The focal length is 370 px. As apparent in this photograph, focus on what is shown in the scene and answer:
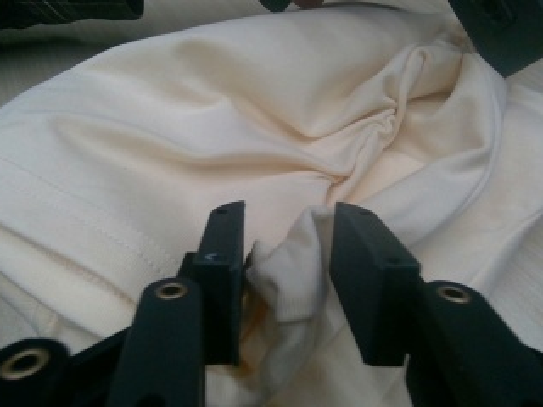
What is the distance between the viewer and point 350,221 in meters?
0.089

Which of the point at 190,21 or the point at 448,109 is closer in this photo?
the point at 448,109

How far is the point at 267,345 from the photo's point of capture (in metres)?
0.095

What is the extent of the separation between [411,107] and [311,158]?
0.206 feet

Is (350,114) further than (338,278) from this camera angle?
Yes

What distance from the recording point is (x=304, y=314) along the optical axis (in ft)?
0.308

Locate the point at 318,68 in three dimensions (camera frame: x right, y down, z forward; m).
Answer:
(0.021, -0.061, 0.168)

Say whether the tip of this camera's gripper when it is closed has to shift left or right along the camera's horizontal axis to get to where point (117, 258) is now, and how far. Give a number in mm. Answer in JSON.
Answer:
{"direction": "left", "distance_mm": 46}

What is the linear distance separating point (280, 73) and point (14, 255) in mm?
123

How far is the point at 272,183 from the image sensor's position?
14.8 centimetres

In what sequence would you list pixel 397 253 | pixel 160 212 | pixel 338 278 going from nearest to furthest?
pixel 397 253
pixel 338 278
pixel 160 212

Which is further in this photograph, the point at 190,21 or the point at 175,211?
the point at 190,21

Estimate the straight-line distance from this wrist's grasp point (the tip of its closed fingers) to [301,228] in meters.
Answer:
0.007

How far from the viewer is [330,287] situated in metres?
0.108

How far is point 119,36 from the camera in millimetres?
239

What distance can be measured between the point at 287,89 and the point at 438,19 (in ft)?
0.290

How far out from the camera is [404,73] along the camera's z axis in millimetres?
171

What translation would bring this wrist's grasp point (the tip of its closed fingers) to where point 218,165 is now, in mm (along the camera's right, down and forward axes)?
(-23, -21, 28)

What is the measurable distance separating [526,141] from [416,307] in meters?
0.136

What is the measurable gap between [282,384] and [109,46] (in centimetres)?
22.9

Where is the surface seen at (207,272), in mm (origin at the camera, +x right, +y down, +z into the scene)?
(-13, 13, 72)

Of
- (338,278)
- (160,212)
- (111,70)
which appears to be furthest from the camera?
(111,70)

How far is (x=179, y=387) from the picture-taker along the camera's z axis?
4.7 cm

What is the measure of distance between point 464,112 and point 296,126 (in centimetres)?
7.2

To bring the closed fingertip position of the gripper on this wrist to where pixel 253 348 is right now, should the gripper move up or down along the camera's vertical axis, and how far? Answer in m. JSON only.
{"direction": "down", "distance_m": 0.031}

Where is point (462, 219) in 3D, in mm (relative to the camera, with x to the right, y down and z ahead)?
(72, 6, 143)

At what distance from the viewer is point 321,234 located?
11.7 cm
